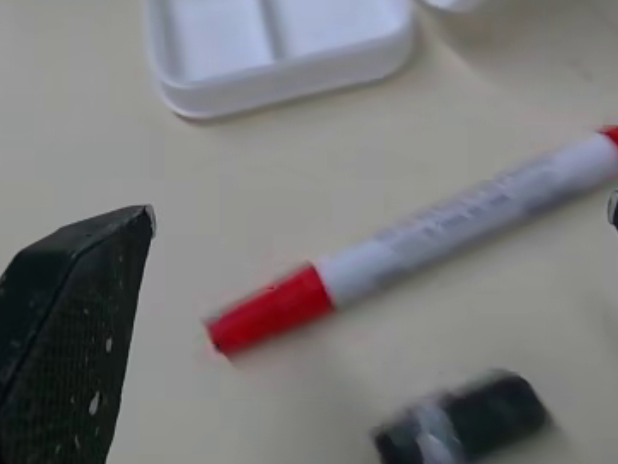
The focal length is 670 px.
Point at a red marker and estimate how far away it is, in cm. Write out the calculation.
Position in the image: (353, 273)
Edge pixels: (413, 218), (433, 261)
Span in the image = √((433 - 413)² + (261 - 218)²) = 47 px
Physical span ≈ 1.3 cm
Distance from the camera = focal length · physical span / span in the image = 670 · 1.3 / 47 = 18.5 cm
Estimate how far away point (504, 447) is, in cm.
15.5
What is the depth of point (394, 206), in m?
0.202
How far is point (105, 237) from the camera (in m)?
0.084
